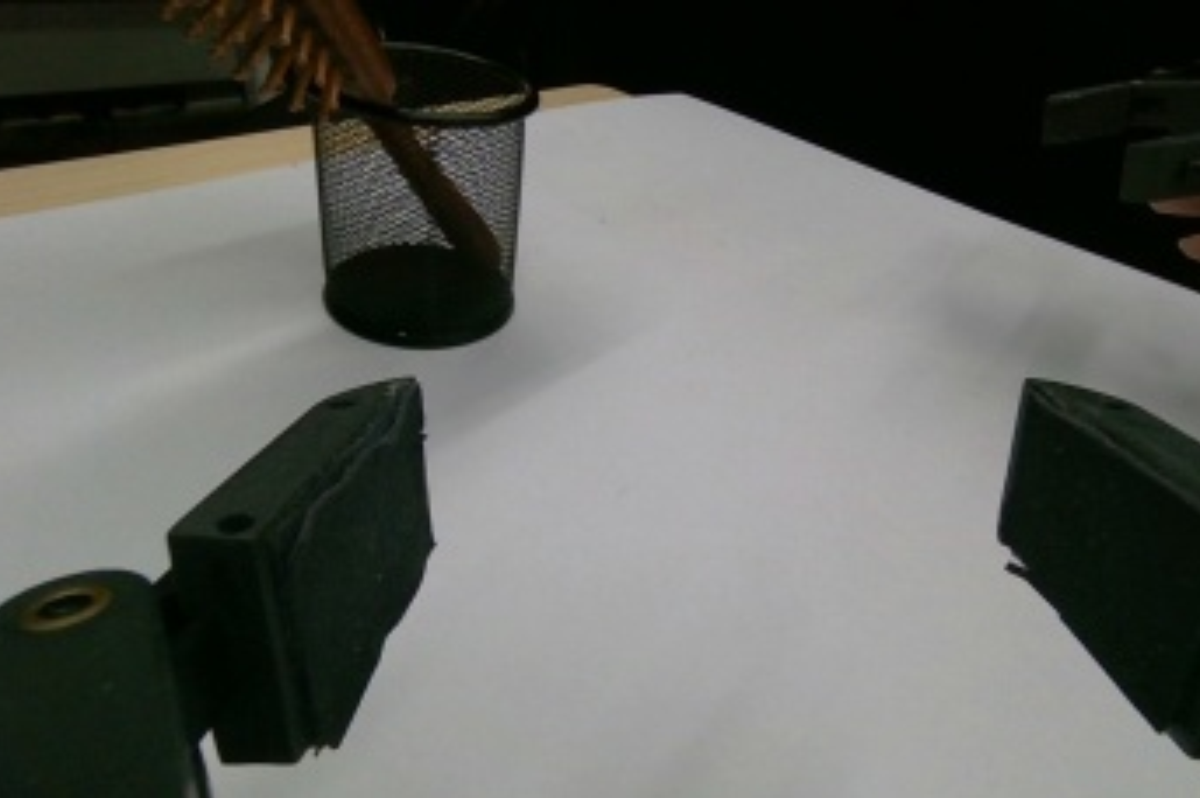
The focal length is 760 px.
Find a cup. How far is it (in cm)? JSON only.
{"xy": [425, 152], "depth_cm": 26.7}
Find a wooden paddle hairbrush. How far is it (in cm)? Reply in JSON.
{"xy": [306, 43], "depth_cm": 22.1}
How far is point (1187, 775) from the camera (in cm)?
22.3
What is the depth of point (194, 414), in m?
0.261
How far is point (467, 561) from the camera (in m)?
0.235
